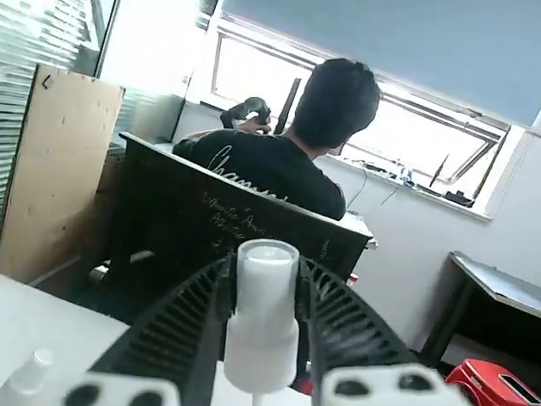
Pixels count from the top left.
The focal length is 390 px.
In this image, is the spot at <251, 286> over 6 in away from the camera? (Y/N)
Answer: N.
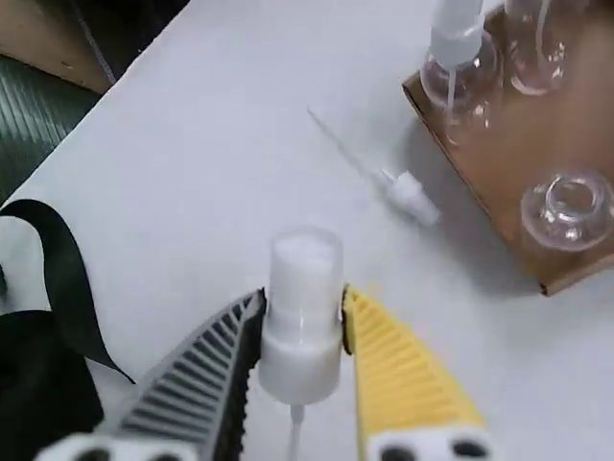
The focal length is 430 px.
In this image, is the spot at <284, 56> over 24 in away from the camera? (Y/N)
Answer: N.
